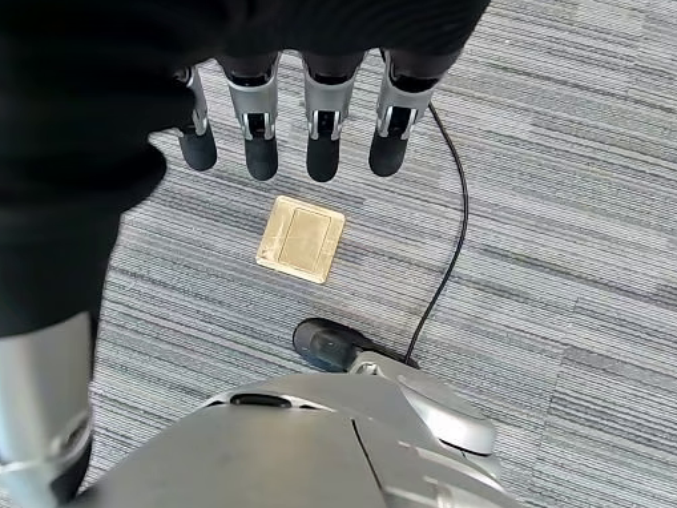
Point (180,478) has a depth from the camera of 85 mm.
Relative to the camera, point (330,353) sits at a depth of 563 mm.
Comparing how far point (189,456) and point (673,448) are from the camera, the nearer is point (189,456).
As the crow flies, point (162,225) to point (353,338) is 333 mm.
